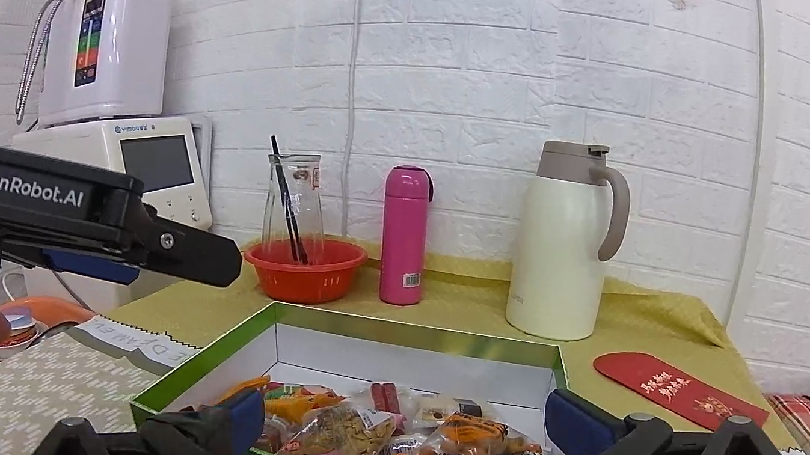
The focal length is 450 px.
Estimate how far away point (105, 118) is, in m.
0.608
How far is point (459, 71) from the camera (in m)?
0.642
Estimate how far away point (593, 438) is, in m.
0.100
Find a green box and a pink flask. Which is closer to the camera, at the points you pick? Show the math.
Green box: pixel (293, 344), depth ≈ 44.5 cm
Pink flask: pixel (406, 183), depth ≈ 62.5 cm
Depths: 44.5 < 62.5
Closer: green box
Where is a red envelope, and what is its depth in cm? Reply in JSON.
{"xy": [644, 373], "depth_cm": 47.5}
